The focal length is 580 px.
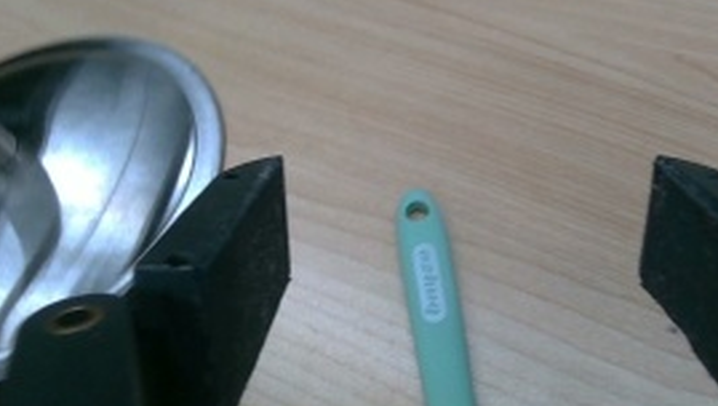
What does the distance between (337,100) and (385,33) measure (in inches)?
1.48

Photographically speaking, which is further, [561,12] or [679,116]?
[561,12]

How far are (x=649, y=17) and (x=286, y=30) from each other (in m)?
0.146

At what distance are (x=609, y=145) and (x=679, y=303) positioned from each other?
107 mm

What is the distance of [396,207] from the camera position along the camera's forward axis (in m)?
0.186

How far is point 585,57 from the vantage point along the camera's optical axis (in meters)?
0.206

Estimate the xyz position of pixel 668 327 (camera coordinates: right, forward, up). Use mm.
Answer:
(86, 155, -34)

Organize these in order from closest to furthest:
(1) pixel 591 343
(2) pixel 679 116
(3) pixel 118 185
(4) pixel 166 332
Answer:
(4) pixel 166 332, (1) pixel 591 343, (2) pixel 679 116, (3) pixel 118 185

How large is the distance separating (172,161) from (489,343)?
0.128 meters

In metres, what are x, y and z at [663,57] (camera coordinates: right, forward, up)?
(0.112, 0.199, 0.053)

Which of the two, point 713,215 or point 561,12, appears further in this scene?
point 561,12

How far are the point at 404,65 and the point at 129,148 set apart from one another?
0.107m

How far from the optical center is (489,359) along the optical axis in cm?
16.1

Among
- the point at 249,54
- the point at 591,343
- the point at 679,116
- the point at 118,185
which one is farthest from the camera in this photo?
the point at 249,54

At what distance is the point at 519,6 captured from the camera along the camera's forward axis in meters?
0.224

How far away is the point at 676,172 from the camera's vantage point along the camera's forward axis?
0.090 meters

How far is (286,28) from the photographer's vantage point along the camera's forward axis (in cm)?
24.2

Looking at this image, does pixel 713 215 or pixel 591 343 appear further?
pixel 591 343

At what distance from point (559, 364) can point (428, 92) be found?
105mm

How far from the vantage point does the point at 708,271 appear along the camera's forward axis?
0.081m

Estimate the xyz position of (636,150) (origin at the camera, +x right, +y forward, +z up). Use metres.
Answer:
(0.092, 0.183, 0.017)

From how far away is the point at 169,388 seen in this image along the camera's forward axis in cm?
7.4

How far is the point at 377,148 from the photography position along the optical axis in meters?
0.203
